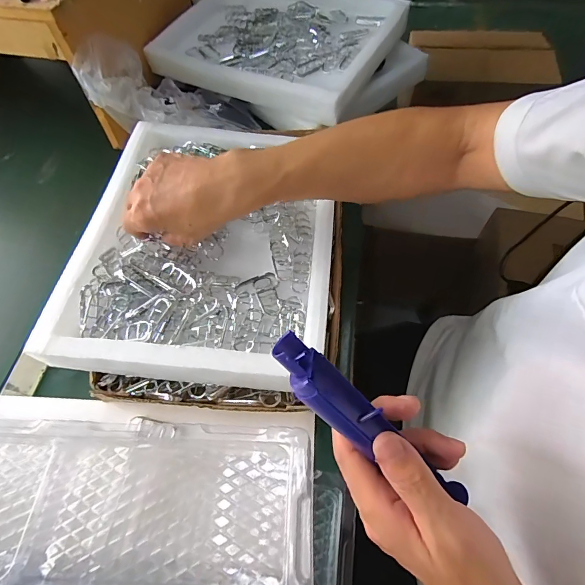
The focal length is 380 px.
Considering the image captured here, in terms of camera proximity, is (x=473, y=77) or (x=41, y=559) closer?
(x=41, y=559)

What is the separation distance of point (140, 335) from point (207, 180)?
0.167 meters

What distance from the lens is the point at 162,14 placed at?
2.177 feet

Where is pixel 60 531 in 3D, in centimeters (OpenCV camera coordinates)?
(-18.6, 19.1, 30.2)

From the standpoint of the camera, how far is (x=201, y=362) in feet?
1.149

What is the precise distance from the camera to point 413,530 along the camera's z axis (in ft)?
0.729

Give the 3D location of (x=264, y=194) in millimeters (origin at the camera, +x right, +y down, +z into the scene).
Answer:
(-26, -91, 349)

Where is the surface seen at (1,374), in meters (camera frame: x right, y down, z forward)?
(-0.337, 0.095, 0.437)

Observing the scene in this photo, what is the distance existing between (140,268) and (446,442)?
13.55 inches

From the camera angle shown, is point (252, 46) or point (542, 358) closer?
point (542, 358)

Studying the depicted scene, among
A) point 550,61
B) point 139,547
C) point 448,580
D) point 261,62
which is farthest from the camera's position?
point 550,61

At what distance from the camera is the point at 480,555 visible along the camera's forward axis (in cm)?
20.4

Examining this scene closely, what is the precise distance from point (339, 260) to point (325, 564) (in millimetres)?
305

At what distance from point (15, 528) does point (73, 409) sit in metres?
0.122

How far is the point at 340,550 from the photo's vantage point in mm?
344

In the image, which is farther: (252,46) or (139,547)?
(252,46)

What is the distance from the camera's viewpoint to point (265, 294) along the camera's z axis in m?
0.412

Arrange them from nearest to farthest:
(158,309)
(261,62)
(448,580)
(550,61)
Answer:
(448,580), (158,309), (261,62), (550,61)

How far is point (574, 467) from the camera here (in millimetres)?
274

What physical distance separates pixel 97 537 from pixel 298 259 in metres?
0.313

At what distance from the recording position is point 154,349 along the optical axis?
0.359 meters

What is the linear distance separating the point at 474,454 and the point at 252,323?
0.795 ft

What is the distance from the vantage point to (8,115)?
63.0 cm
